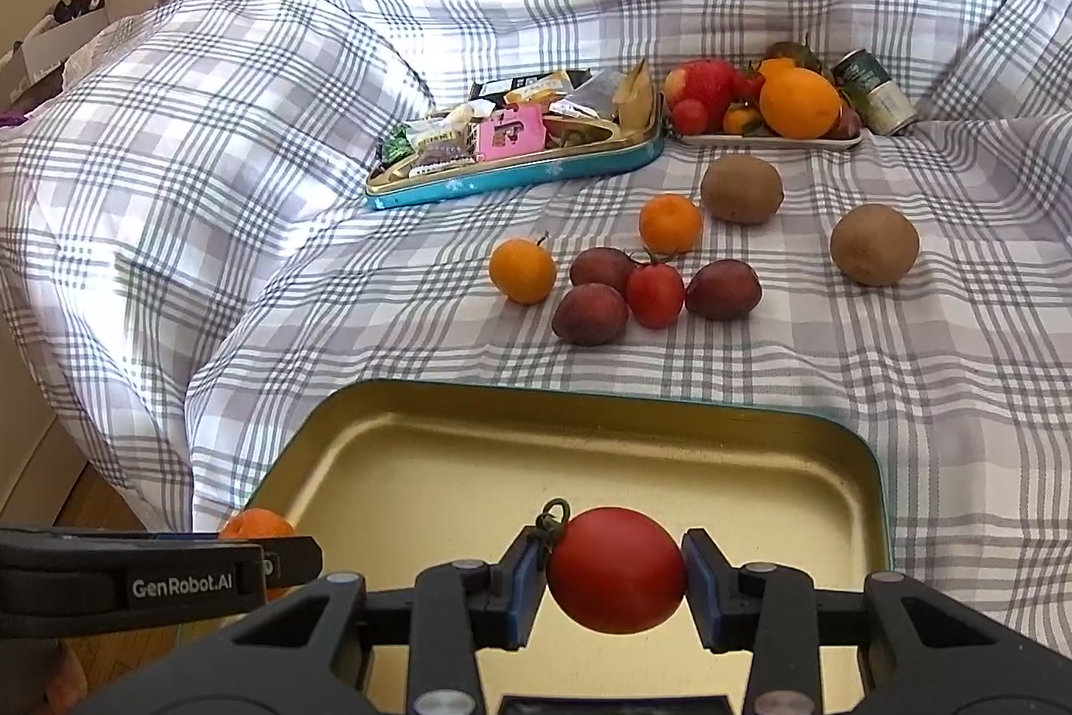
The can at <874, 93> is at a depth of 495 millimeters.
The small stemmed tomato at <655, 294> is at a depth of 326 millimeters.
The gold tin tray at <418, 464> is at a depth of 312 millimeters.
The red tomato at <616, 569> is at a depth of 113 millimeters.
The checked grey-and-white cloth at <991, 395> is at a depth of 265 millimeters.
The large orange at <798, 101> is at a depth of 437 millimeters.
